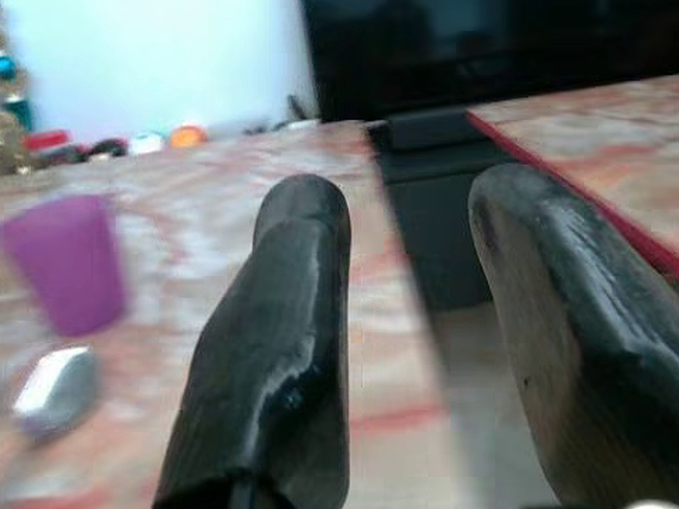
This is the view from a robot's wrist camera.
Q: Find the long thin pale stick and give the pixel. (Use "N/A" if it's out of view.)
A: N/A
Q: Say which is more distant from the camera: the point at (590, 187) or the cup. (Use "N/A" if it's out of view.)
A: the point at (590, 187)
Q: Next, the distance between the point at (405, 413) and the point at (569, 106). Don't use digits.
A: seventy-two centimetres
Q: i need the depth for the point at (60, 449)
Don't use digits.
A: twenty-nine centimetres
